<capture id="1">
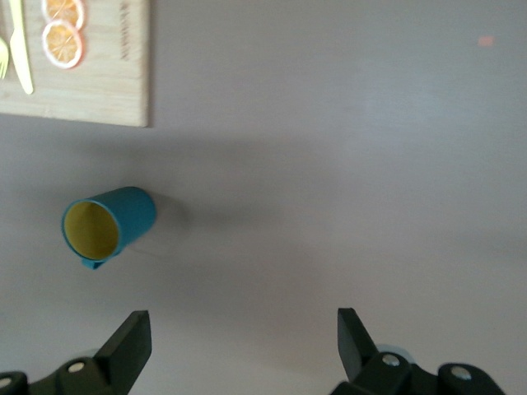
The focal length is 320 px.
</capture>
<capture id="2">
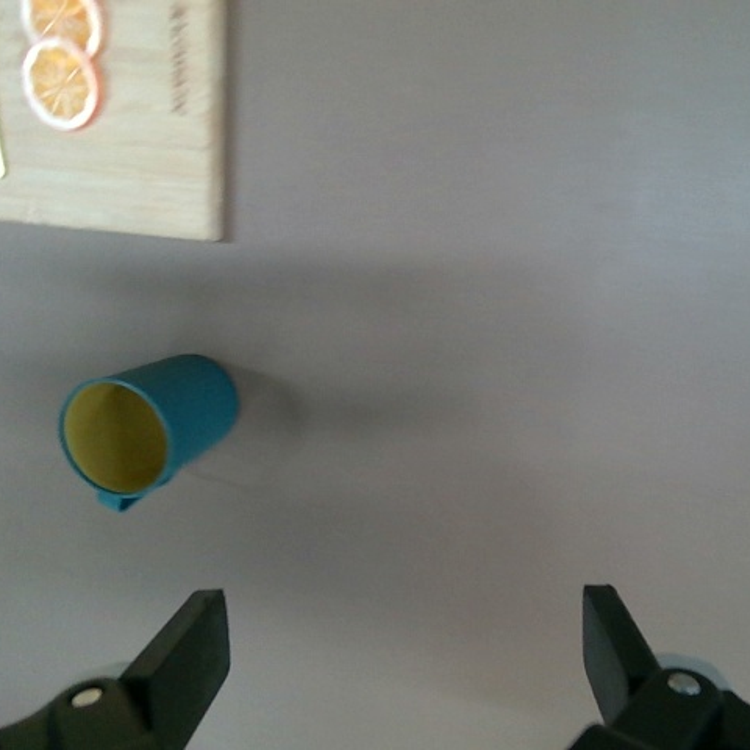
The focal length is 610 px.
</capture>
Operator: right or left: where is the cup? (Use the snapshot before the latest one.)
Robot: Left.
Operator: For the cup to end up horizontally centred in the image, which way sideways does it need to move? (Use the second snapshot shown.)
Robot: Right.
